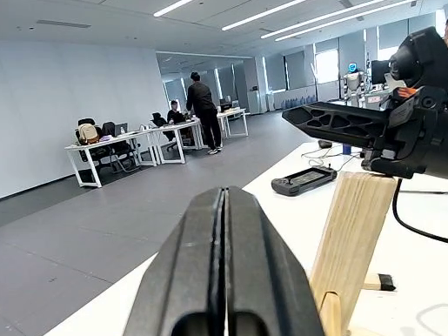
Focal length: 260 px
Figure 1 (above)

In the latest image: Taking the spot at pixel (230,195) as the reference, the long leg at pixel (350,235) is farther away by 5.0 in.
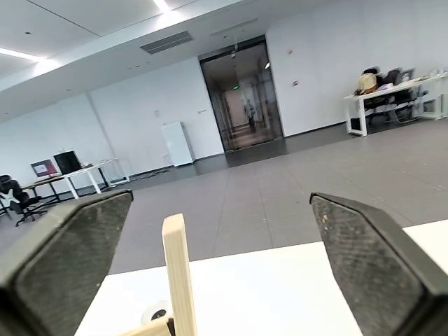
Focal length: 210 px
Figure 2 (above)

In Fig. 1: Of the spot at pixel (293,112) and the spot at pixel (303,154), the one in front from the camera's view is the spot at pixel (293,112).
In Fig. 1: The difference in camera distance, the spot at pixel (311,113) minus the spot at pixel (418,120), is 1.8 in.
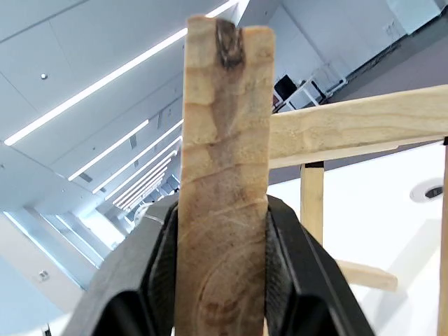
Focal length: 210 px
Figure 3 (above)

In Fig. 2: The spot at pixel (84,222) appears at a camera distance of 2.7 in.
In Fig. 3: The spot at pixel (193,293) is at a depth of 2.7 in.
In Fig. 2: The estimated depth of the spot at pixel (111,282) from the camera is 20.2 in.
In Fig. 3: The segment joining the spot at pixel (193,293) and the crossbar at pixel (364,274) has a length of 8.2 in.
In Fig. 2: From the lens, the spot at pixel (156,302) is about 16.5 in away.
